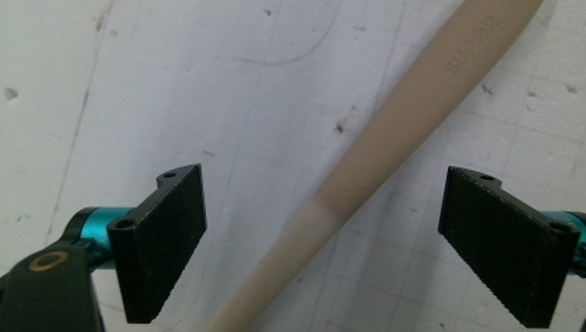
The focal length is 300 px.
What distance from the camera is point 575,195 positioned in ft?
0.366

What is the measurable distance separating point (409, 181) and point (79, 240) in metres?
0.109

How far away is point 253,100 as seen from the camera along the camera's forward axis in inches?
4.94

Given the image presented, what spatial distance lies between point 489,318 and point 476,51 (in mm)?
100

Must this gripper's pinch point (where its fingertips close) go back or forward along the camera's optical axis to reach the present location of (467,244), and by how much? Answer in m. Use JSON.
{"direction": "back", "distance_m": 0.029}

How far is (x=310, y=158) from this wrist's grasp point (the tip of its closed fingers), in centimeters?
1.4

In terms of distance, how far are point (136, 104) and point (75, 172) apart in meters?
0.042

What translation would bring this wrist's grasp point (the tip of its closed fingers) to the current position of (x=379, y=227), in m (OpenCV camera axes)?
(0.025, 0.017, 0.006)

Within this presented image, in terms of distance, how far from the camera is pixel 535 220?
6.3cm

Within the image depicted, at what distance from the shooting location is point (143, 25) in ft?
0.431

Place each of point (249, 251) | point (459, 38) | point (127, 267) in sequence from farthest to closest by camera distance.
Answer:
point (249, 251) → point (459, 38) → point (127, 267)

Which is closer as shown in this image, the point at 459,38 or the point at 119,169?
the point at 459,38

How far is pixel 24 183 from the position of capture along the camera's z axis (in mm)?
137

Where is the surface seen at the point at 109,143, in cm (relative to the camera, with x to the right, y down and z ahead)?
(-8.1, -1.0, 13.3)

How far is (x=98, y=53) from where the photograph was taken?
134 mm

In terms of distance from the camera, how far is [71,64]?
0.135 meters

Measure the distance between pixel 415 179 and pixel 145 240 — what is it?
3.80 inches

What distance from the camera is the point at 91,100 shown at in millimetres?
134

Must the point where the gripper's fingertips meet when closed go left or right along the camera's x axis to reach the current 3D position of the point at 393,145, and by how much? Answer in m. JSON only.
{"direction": "right", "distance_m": 0.026}

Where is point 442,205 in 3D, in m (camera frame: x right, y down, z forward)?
(0.056, 0.015, 0.112)

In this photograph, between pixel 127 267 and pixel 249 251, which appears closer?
pixel 127 267

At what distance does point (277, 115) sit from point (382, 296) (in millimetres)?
84

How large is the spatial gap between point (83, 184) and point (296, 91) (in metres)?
0.104

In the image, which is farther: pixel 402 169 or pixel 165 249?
pixel 402 169

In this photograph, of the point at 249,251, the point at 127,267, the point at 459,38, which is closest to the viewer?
the point at 127,267

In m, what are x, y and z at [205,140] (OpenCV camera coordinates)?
(-0.037, -0.011, 0.128)

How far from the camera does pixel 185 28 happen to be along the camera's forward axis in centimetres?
12.9
